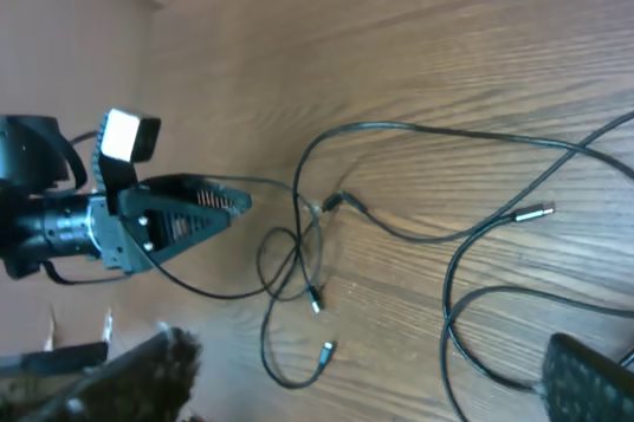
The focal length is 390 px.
the silver plug located at <327, 348> separation from fingertips: 14.4 inches.
